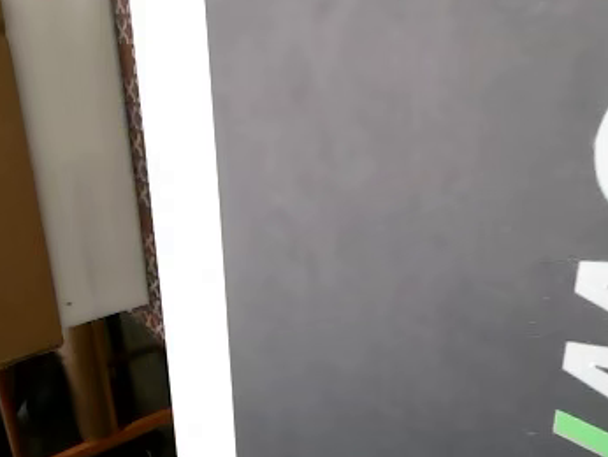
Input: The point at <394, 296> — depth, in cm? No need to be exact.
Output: 22 cm.
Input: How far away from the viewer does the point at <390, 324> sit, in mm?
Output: 229 mm.
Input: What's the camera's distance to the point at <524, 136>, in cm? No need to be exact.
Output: 17 cm.
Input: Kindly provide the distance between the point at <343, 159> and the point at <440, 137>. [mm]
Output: 44 mm.
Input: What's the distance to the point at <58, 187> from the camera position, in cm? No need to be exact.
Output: 66 cm.
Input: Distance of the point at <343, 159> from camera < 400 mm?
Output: Yes.
